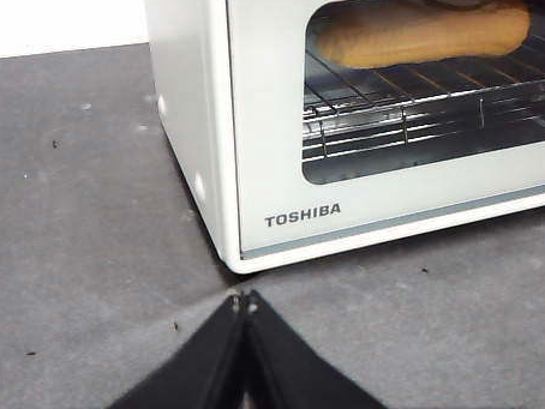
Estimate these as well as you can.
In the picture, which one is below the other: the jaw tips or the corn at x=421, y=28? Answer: The jaw tips appear below the corn at x=421, y=28 in the picture.
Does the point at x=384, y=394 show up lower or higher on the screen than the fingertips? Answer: The point at x=384, y=394 is lower in the picture.
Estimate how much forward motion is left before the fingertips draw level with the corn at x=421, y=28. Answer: 244 mm from the fingertips.
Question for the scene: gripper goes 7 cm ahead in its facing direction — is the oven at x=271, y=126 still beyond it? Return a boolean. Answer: true
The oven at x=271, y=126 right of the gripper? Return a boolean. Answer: true
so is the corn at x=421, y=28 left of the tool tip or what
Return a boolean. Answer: false
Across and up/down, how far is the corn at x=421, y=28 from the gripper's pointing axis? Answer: You'd move 107 mm right and 52 mm up.
